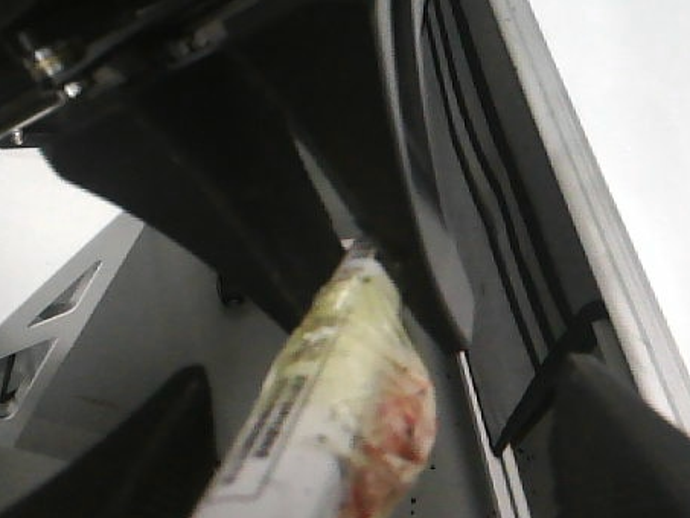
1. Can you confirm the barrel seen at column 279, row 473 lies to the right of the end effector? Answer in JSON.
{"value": false}
